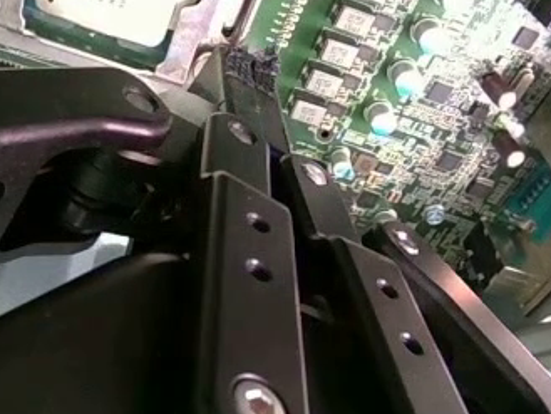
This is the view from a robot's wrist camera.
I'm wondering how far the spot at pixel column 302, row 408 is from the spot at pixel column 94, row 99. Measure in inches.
2.5
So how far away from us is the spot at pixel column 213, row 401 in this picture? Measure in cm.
6.6
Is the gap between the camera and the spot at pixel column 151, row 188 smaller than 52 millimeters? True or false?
false
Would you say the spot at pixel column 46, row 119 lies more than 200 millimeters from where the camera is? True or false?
false
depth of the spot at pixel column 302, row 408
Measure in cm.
7.3
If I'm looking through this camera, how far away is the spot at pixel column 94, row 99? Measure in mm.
109
